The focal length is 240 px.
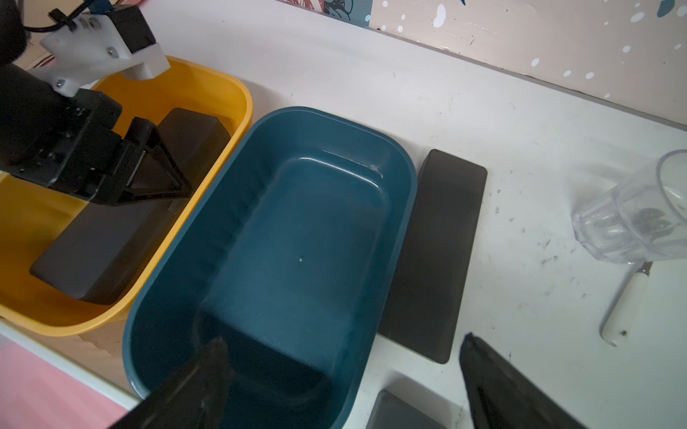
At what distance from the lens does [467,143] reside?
31.5 cm

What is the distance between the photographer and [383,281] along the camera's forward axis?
0.607ft

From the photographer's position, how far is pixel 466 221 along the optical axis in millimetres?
250

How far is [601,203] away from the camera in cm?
24.6

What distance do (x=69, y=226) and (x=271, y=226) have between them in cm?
18.1

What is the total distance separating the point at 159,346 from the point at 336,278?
0.490 feet

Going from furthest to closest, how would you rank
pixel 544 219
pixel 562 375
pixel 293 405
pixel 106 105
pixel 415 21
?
pixel 415 21, pixel 544 219, pixel 562 375, pixel 293 405, pixel 106 105

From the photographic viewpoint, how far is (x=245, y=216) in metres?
0.255

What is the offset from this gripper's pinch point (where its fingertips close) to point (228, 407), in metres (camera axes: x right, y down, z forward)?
(-0.086, 0.084, 0.083)

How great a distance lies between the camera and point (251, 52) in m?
0.362

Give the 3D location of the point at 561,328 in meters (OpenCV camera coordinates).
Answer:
(0.213, 0.106, 0.235)

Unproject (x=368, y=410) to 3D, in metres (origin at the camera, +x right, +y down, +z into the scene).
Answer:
(0.021, 0.157, 0.204)

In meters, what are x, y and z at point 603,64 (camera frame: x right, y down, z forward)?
(0.390, -0.208, 0.360)

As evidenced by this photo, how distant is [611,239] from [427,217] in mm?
179

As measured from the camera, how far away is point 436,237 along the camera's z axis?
24.3 centimetres

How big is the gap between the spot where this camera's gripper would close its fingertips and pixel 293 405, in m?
0.146

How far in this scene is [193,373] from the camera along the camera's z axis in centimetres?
7.6

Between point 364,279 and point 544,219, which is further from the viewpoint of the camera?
point 544,219

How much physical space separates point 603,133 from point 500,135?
0.148 m

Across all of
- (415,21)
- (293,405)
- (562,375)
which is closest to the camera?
(293,405)

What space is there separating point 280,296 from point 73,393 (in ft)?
0.535

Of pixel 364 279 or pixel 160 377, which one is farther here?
pixel 364 279

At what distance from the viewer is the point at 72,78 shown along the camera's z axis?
15.9cm

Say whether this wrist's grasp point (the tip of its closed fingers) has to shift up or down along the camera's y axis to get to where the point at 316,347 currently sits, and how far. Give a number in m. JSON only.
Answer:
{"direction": "down", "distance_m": 0.063}

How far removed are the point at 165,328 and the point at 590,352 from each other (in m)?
0.379

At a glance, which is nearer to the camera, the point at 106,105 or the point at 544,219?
the point at 106,105

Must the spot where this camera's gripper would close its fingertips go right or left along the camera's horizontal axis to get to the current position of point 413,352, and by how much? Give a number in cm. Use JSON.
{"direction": "right", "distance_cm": 6.1}
